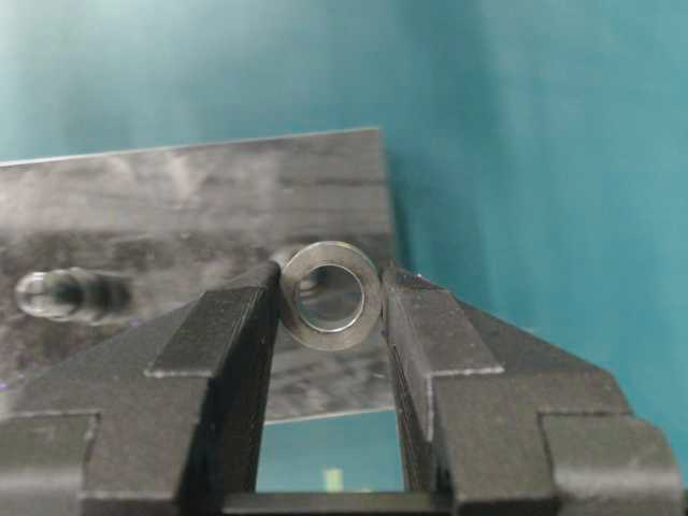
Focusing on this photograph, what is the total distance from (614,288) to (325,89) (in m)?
0.139

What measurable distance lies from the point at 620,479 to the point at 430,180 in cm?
21.3

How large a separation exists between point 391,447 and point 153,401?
197 millimetres

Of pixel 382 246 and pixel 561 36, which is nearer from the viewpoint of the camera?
pixel 382 246

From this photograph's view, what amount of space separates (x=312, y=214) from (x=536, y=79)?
11.1 centimetres

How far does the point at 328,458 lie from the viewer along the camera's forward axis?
26.7 cm

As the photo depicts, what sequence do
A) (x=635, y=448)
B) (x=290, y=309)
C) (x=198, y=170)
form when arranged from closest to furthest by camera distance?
1. (x=635, y=448)
2. (x=290, y=309)
3. (x=198, y=170)

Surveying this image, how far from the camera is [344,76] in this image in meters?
0.278

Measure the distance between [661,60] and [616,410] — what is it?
0.248m

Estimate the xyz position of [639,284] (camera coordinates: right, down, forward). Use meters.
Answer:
(0.119, 0.006, 0.278)

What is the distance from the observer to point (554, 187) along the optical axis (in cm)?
27.9

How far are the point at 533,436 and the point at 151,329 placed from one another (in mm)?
60

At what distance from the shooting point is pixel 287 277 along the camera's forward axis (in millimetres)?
167

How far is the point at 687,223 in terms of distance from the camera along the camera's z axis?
28.1 centimetres

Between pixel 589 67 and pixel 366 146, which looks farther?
pixel 589 67

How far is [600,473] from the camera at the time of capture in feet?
0.236

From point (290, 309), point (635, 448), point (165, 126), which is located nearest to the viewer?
point (635, 448)

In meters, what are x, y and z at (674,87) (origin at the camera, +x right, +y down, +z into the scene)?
(0.136, -0.074, 0.284)

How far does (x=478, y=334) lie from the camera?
106 millimetres

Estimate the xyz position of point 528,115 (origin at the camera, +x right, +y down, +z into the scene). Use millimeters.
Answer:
(76, -61, 280)

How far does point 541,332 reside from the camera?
0.275 meters

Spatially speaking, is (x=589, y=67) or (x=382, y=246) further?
(x=589, y=67)

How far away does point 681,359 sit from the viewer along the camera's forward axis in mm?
277
